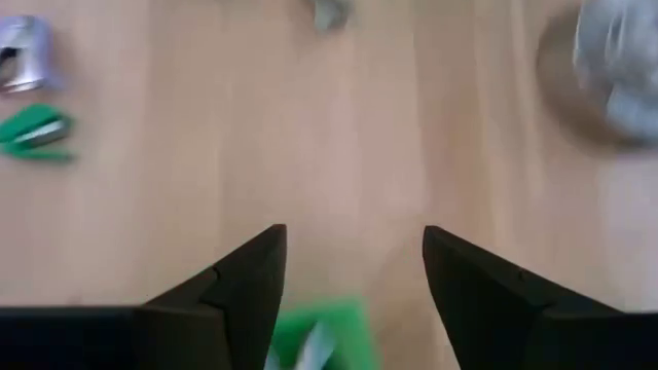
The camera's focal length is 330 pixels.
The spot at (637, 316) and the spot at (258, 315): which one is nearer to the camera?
the spot at (637, 316)
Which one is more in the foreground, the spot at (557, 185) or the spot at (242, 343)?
the spot at (242, 343)
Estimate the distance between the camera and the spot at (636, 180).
10.1 in
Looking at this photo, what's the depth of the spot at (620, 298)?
9.5 in
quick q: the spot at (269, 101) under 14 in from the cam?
yep
